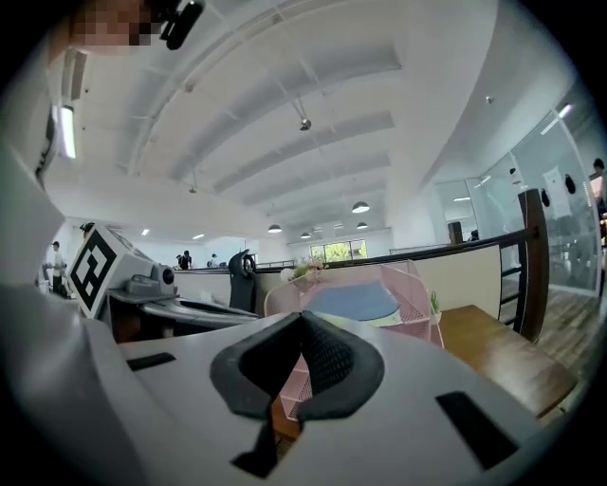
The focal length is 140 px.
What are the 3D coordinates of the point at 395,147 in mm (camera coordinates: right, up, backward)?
(2262, 2286, -2771)

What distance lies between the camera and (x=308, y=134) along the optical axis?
2.732 metres

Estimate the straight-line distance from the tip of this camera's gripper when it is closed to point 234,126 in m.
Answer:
3.381

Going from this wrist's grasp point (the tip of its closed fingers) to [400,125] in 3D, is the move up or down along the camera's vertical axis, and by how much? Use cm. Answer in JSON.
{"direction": "up", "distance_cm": 231.6}

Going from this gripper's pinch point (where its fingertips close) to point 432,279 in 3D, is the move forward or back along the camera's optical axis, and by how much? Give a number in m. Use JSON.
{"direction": "forward", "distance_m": 0.425}

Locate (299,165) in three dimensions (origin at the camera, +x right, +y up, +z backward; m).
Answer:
(-0.086, 2.119, -3.740)

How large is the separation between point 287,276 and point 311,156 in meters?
3.710

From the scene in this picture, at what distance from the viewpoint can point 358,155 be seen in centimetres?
338.3

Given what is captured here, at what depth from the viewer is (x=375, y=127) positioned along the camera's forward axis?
2483mm

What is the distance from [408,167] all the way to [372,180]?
208.3cm

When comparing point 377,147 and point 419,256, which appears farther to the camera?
point 377,147

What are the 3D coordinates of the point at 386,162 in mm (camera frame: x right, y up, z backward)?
(2523, 2353, -3623)

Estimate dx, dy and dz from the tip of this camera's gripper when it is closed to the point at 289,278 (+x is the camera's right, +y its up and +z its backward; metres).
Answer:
(-0.046, -0.106, -0.488)

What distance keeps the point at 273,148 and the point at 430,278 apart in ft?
12.261

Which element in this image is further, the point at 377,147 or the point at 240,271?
the point at 377,147

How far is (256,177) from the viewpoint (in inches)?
159.48

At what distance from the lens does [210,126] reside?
2085mm

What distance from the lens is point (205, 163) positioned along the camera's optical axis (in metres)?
3.041

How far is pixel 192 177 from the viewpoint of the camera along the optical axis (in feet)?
10.829

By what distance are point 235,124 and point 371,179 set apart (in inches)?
168.81

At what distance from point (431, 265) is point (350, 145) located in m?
3.582

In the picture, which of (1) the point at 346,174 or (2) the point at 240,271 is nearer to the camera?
(2) the point at 240,271

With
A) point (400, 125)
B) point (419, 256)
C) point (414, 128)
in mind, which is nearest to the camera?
point (419, 256)

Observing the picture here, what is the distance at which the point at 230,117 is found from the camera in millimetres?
2003

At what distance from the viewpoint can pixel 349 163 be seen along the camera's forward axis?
3.729 m

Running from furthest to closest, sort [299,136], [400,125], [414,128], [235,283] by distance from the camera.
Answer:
1. [299,136]
2. [400,125]
3. [414,128]
4. [235,283]

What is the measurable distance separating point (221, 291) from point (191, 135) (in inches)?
130.24
